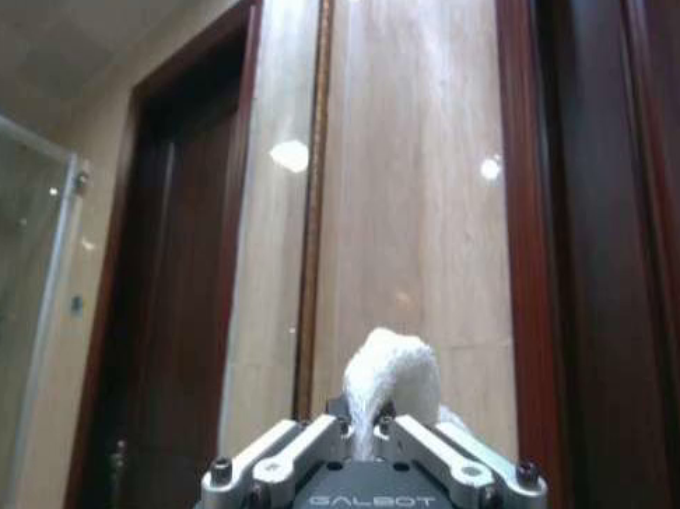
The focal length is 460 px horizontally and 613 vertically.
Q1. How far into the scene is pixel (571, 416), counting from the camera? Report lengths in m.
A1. Roughly 0.716 m.

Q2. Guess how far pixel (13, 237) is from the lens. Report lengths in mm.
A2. Its depth is about 1974 mm.

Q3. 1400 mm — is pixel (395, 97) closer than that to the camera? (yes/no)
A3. yes

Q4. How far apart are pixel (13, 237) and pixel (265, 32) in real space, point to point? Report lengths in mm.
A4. Straight line: 1407 mm.

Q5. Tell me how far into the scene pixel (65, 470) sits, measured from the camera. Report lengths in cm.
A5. I'd say 153.6 cm.

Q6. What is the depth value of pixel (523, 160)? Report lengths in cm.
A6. Close to 80.3 cm.

